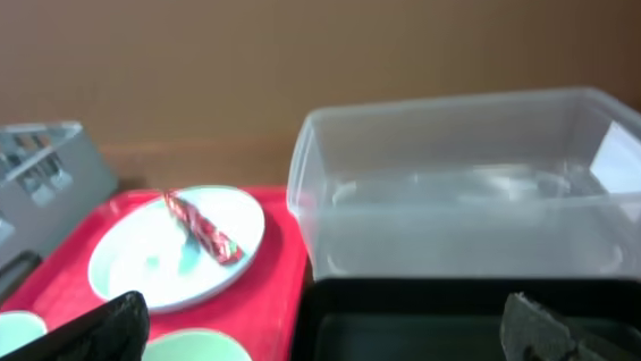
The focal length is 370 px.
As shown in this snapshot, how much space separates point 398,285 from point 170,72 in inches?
19.50

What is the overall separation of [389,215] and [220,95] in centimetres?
43.0

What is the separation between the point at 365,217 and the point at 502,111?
22.7 cm

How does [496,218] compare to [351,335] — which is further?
[351,335]

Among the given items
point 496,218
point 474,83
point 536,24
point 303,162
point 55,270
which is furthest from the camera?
point 474,83

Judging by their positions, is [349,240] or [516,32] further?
[516,32]

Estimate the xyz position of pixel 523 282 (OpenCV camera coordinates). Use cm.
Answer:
(15.6, 7.8, 28.1)

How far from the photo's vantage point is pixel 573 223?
0.882 feet

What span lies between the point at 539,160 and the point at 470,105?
113mm

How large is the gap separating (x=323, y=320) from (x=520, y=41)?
0.471m

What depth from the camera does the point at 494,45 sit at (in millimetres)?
524

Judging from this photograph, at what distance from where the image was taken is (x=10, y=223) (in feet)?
1.315

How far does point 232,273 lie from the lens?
348mm

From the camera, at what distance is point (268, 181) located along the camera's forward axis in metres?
0.511

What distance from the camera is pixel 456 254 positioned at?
0.302 m

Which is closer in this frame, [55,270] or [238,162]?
[55,270]

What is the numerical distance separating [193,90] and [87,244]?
286 millimetres

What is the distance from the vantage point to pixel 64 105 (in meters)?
0.642

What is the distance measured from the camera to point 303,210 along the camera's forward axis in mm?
287

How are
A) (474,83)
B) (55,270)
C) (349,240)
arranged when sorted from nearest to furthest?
(349,240)
(55,270)
(474,83)

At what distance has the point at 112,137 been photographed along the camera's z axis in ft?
2.206

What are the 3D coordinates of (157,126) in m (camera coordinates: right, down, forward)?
(-0.289, -0.096, 0.652)

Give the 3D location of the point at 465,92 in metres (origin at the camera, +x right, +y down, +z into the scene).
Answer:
(0.227, -0.137, 0.568)
